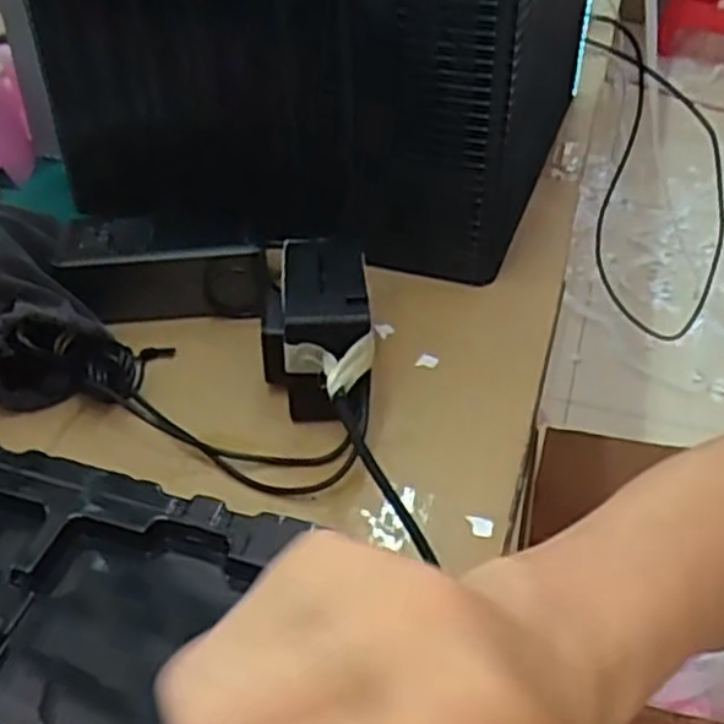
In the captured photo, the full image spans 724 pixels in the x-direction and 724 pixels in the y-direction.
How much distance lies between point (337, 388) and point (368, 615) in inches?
9.73

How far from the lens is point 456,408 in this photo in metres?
0.48

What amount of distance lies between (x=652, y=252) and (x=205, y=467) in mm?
1589

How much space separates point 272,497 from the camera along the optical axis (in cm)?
42.5

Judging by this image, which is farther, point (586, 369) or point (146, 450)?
point (586, 369)

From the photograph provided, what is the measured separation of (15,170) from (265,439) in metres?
0.40

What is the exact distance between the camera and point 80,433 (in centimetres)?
46.1

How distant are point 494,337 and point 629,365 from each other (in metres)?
1.14

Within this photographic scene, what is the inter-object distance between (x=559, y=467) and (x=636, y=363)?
84.3cm

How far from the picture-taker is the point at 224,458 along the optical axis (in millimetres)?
437

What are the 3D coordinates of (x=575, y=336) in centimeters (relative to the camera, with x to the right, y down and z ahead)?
(41.4, -5.1, 163.4)

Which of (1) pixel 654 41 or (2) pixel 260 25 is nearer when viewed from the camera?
(2) pixel 260 25

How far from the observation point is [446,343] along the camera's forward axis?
51.5 cm

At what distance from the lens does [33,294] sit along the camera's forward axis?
482 millimetres

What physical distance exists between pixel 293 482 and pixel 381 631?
26.9 cm

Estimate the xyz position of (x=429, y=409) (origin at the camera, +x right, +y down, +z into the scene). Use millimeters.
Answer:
(38, 27, 478)

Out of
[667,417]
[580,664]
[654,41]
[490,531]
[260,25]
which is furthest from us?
[654,41]

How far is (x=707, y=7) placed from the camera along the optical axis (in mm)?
2474

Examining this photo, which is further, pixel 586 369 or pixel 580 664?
pixel 586 369

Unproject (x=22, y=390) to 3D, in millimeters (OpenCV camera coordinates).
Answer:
(-192, 16, 470)

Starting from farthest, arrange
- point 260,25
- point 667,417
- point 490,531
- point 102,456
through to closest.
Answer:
point 667,417 → point 260,25 → point 102,456 → point 490,531

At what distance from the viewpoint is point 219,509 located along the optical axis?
0.33 m

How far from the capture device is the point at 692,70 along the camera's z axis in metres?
2.51
